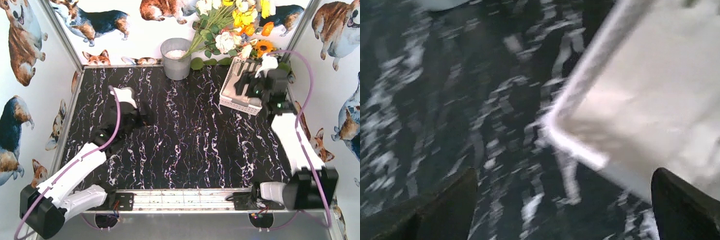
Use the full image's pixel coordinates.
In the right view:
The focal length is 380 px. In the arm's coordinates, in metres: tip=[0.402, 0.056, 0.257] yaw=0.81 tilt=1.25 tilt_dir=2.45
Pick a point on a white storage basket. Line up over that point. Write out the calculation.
White storage basket: at (585, 143)
Going straight down, the gripper lands at: (619, 236)
Offset right in the image ≈ -0.020 m
Offset up in the image ≈ 0.073 m
Image right, in the arm's axes = (cos(yaw), sin(yaw)) = (cos(0.81), sin(0.81)) = (0.689, 0.724)
Image up, in the arm's axes = (-sin(yaw), cos(yaw)) = (-0.724, 0.689)
Move = offset right × image right + offset up × image up = -0.020 × (0.689, 0.724) + 0.073 × (-0.724, 0.689) = (-0.067, 0.036) m
Target = tip + move = (0.402, 0.056) + (-0.067, 0.036) = (0.335, 0.092) m
Distance to move = √((-0.067)² + 0.036²) = 0.076 m
Lined up before moving (within 0.02 m)? 0.076 ≥ 0.02, so no
